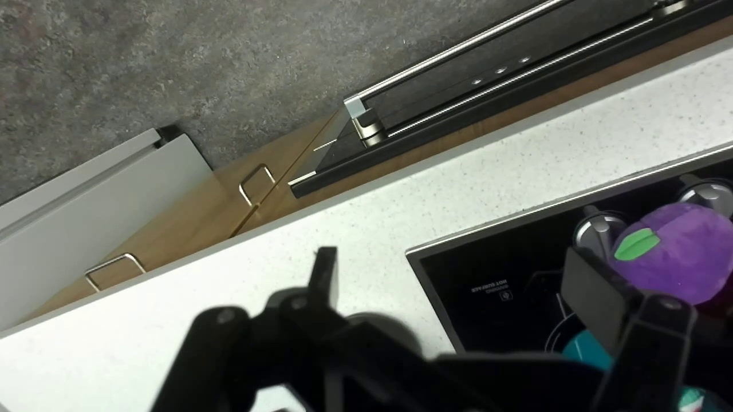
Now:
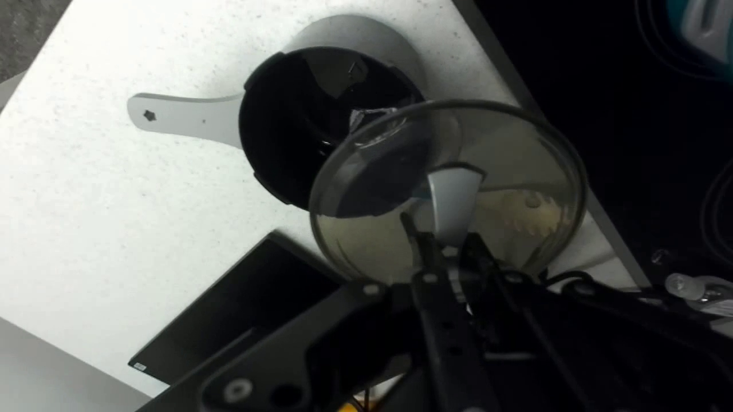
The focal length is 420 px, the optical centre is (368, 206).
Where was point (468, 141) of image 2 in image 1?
out of view
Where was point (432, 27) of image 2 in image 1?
[425, 329]
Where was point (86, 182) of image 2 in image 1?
[152, 346]
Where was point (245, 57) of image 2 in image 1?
hidden
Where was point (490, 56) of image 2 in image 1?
[456, 351]
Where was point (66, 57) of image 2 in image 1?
[182, 282]
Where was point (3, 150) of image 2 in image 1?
[99, 313]
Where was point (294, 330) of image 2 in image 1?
on the gripper
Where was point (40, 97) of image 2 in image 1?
[150, 295]
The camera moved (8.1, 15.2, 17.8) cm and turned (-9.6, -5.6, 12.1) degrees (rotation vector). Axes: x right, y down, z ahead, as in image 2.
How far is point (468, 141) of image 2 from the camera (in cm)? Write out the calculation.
In image 1: out of view, so can't triangulate
Depth ≈ 15.0 cm
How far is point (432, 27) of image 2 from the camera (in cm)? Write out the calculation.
In image 1: (425, 329)
Lens distortion: small
With the camera's turn undone = (425, 329) rotated by (9.6, 5.6, -12.1) degrees = (482, 239)
Disparity in y = 239 - 27 = 212 px
Pixels from centre = 239 - 206 = 33 px
Depth = (focal length · move down - pixels from centre · move ahead) / disparity = (420 · 15.2 - 33 · 17.8) / 212 = (6384 - 587.4) / 212 = 5796.6 / 212 = 27.3 cm
